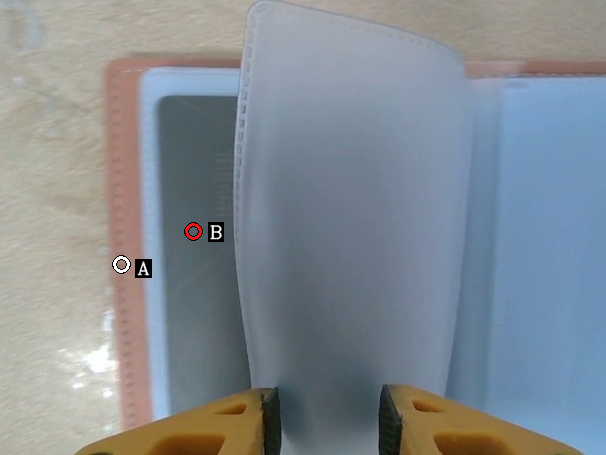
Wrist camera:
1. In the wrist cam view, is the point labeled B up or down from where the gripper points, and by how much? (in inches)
up: 1.1
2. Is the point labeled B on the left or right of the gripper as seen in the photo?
left
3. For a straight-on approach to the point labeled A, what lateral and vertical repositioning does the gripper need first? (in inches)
left: 2.2, up: 0.7
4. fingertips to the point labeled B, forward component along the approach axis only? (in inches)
1.2
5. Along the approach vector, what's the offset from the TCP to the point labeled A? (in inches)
1.3
